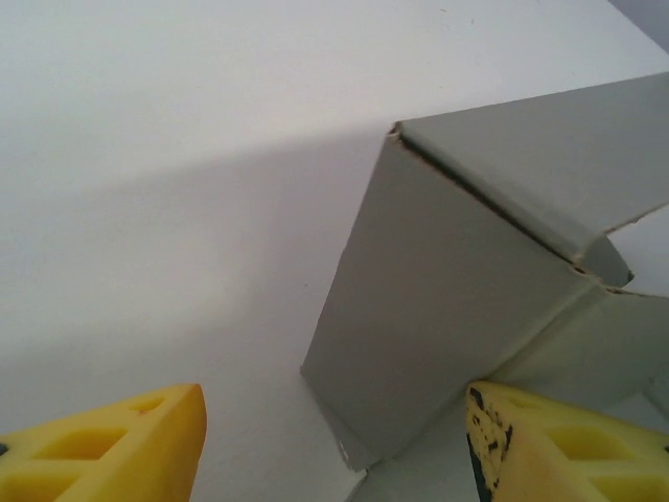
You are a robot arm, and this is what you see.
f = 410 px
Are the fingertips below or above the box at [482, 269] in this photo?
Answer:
below
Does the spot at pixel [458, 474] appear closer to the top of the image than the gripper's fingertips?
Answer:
no
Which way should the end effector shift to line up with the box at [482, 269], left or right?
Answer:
right
